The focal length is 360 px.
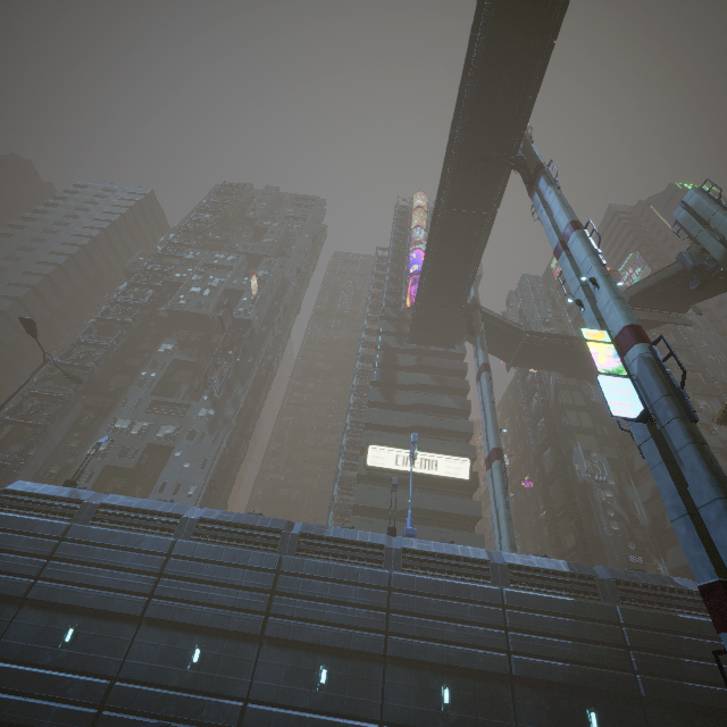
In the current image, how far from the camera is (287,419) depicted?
234 feet

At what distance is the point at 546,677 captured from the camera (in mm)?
17141

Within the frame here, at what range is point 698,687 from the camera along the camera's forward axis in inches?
678

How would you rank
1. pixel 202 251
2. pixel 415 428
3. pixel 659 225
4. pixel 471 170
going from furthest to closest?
pixel 659 225 > pixel 202 251 > pixel 415 428 > pixel 471 170

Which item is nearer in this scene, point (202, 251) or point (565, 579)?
point (565, 579)

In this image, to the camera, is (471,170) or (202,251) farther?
(202,251)

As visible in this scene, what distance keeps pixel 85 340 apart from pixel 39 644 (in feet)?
124

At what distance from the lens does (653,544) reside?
33.8 metres

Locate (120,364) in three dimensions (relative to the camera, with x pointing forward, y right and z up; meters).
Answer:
(46.31, -30.90, -0.07)

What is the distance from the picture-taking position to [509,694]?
55.2ft

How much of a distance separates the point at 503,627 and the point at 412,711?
5775 mm

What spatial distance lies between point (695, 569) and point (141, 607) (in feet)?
74.6

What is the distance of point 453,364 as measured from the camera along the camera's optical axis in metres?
46.2

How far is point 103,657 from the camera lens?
16.8 metres

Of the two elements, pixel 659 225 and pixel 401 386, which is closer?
pixel 401 386

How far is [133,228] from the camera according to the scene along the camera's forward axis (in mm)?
74750

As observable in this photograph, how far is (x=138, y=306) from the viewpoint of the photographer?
50156mm

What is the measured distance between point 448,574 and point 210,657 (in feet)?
41.1

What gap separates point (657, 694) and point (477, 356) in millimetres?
25639

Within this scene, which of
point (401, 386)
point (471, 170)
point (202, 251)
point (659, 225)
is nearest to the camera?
point (471, 170)

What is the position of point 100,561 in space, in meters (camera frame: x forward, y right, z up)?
(19.17, -13.87, -10.45)

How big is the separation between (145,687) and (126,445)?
28.3 metres

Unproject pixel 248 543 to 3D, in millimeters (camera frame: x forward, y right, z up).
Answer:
(20797, -6597, -10301)
